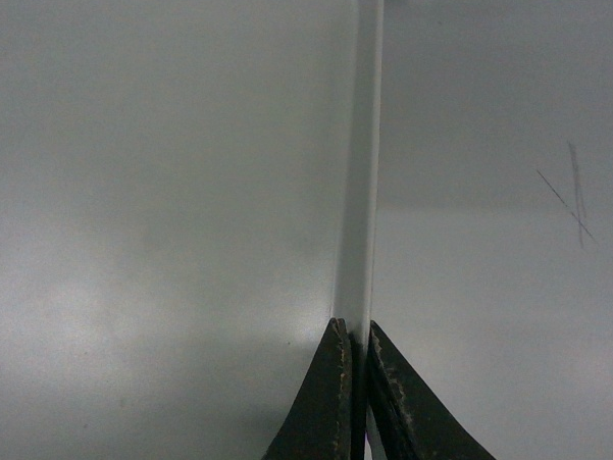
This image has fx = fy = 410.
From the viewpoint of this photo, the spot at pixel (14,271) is 120 mm away.
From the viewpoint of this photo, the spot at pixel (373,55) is 132 mm away.
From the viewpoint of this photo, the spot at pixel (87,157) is 133 mm away.
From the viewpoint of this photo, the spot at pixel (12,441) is 105 mm away.
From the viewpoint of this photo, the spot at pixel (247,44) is 149 mm away.
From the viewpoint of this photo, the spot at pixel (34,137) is 137 mm away.
